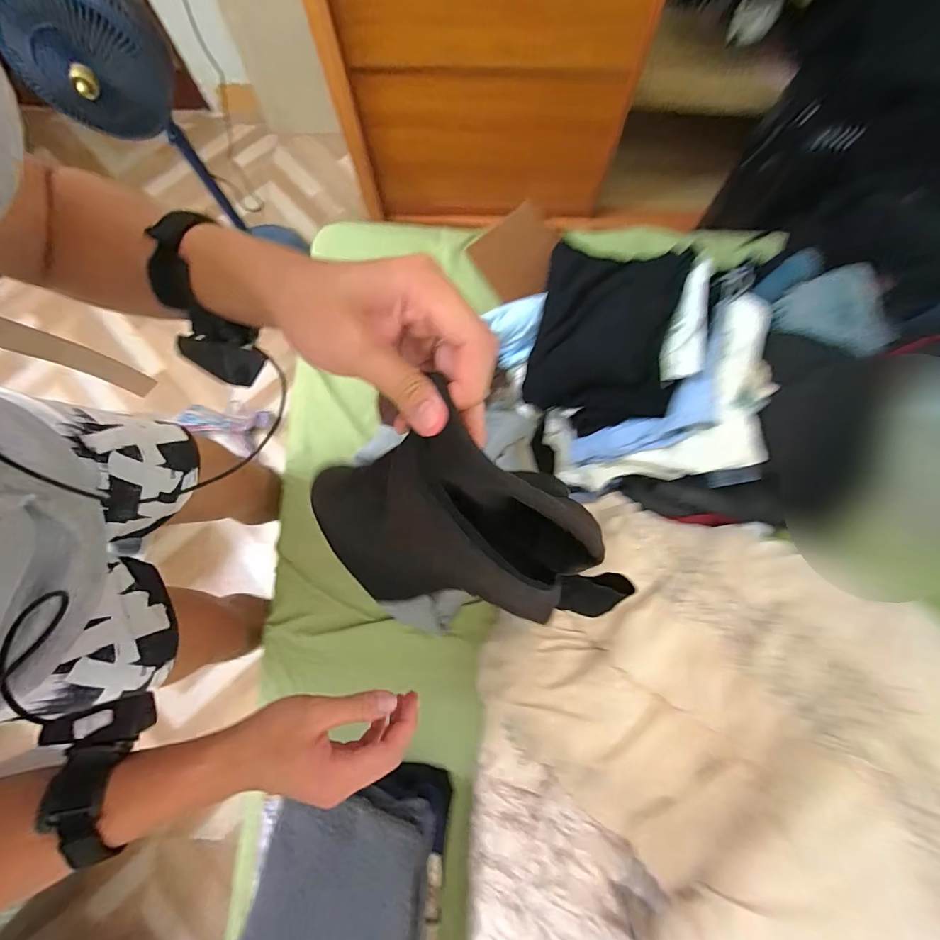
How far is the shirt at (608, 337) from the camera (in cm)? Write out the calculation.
Edges: (611, 259), (585, 435)
Real size ≈ 32.8 cm
Size in the image = √((611 - 585)² + (435 - 259)²) = 178 px
Focal length ≈ 440 px
Distance = focal length × real size / size in the image = 440 × 32.8 / 178 = 81.1 cm
